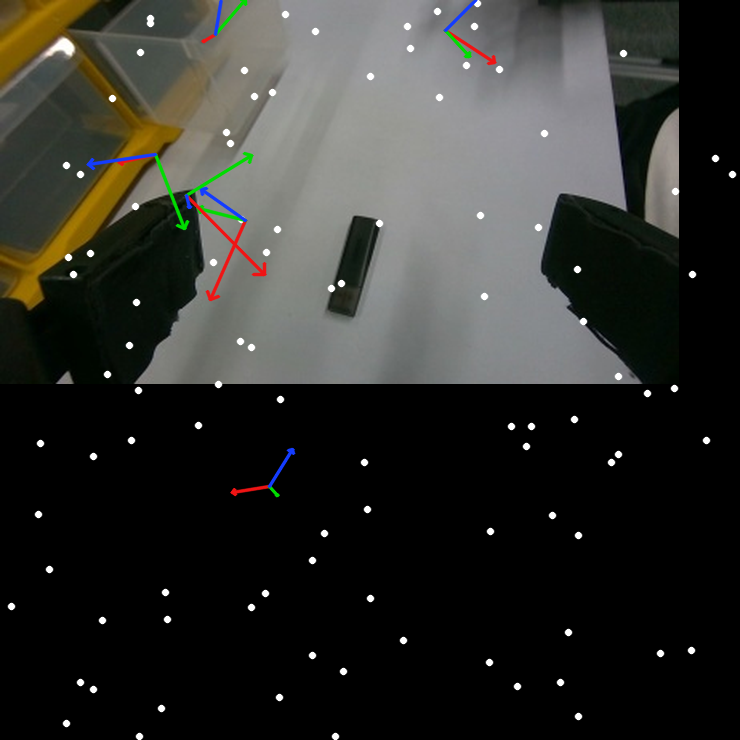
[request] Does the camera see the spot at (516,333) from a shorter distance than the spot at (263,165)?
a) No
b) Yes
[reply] b
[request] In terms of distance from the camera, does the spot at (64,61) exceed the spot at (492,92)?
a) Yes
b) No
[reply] b
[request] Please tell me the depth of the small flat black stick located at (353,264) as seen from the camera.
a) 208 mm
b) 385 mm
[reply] a
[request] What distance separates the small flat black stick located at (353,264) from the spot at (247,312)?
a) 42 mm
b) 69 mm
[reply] b
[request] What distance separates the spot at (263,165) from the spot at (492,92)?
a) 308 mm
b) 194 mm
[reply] b
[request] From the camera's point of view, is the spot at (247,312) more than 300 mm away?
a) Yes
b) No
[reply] b
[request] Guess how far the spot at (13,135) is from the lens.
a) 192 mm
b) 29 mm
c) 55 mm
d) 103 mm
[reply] a
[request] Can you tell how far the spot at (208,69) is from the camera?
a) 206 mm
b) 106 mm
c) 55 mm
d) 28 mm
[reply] a
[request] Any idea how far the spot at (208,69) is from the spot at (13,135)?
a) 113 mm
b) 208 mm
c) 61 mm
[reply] a
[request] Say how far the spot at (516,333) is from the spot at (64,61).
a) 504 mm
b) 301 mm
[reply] b
